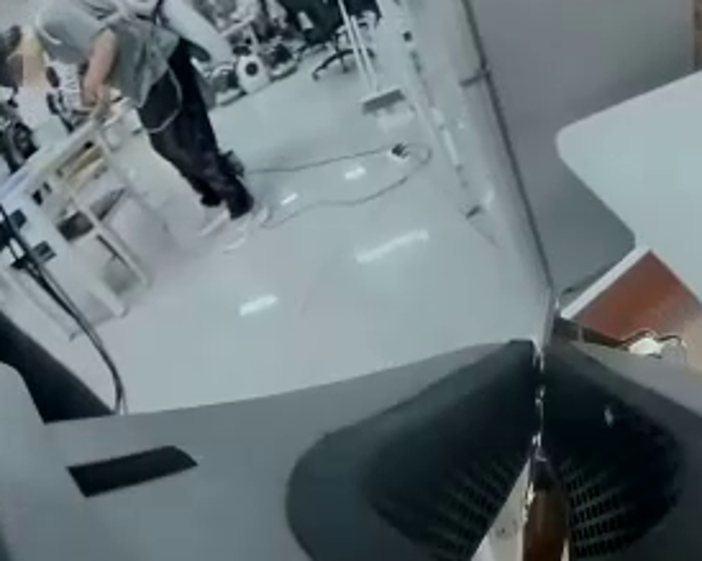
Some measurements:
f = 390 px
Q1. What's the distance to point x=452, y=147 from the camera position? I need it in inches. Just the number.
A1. 47.0

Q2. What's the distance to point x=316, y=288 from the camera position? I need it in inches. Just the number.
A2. 61.9

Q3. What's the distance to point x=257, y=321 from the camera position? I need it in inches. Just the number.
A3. 64.5

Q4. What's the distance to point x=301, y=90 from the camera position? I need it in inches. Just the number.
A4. 134.2

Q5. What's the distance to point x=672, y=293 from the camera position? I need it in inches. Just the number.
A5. 12.6

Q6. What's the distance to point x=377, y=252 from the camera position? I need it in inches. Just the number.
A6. 59.3

